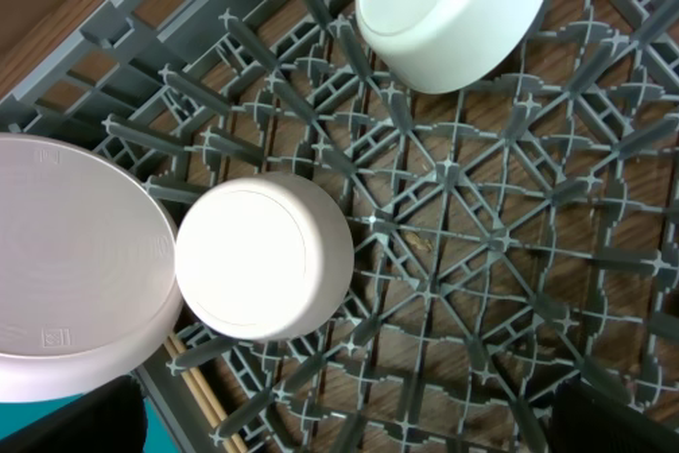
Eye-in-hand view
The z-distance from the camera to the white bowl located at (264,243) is 26.1 cm.
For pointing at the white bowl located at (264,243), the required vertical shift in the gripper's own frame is down.
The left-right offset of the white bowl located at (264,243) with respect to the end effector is 5.0 cm left.
